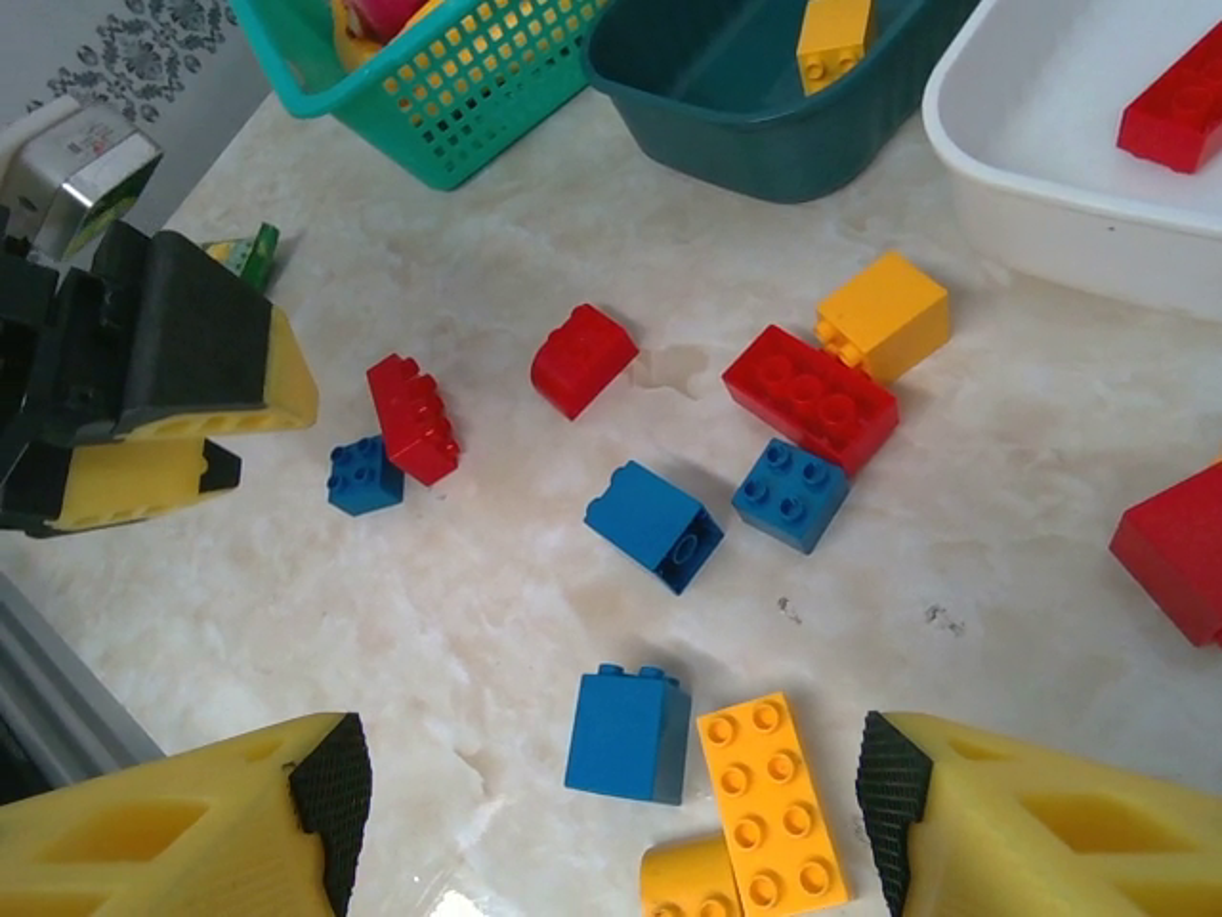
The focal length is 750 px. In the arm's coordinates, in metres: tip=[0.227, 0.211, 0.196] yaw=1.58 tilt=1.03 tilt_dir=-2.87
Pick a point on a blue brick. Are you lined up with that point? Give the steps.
Blue brick: pixel (629, 730)
Spot straight below the gripper: (831, 836)
Error right in the picture ≈ -0.060 m
Error up in the picture ≈ 0.034 m
Picture right, in the arm's axes = (cos(yaw), sin(yaw)) = (cos(1.58), sin(1.58)) = (-0.009, 1.000)
Picture up, in the arm's axes = (-sin(yaw), cos(yaw)) = (-1.000, -0.009)
Move = error right × picture right + error up × picture up = -0.060 × (-0.009, 1.000) + 0.034 × (-1.000, -0.009) = (-0.033, -0.060) m
New position = tip + move = (0.227, 0.211) + (-0.033, -0.060) = (0.194, 0.151) m
Length of the move = √((-0.033)² + (-0.060)²) = 0.068 m
Lined up (within 0.02 m)? 0.068 ≥ 0.02, so no
